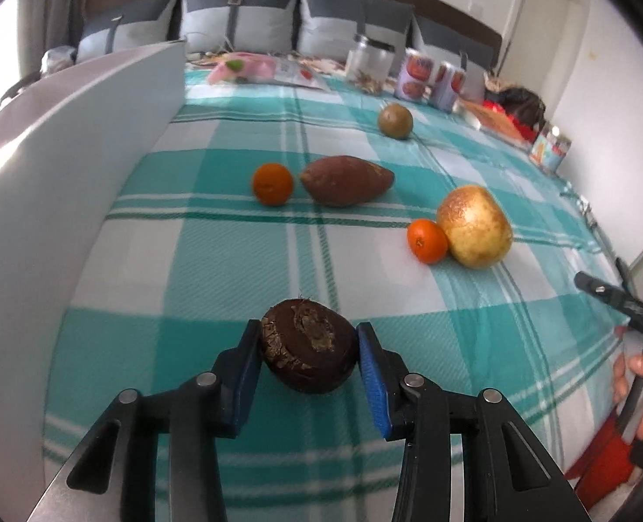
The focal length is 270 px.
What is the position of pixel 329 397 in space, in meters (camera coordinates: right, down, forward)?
(0.004, 0.069, 0.123)

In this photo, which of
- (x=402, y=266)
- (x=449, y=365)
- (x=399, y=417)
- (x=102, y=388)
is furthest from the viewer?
(x=402, y=266)

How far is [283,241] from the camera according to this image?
0.18 metres

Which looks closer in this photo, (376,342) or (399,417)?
(399,417)

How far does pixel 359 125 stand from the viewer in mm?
332

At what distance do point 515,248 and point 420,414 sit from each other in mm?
261

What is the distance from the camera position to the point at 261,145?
0.25 meters

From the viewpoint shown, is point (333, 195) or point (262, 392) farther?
point (333, 195)

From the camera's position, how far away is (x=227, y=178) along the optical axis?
211mm

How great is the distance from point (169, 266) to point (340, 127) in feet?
0.88

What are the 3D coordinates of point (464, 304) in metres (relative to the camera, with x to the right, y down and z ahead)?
(0.105, 0.032, 0.176)

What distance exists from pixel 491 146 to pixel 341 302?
1.710ft

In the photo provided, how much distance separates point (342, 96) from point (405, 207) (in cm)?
30.2

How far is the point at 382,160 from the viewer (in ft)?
0.91

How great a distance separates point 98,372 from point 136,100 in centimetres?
22.6

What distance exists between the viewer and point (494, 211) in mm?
164

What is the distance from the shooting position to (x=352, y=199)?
0.20 metres

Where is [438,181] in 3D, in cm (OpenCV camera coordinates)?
(13.3, -9.0, 27.7)

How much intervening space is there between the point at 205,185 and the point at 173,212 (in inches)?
1.53

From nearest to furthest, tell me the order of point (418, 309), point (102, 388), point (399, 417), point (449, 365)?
point (399, 417), point (102, 388), point (449, 365), point (418, 309)

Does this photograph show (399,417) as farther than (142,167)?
No

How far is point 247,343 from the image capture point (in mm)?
94

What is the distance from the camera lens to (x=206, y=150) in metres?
0.23
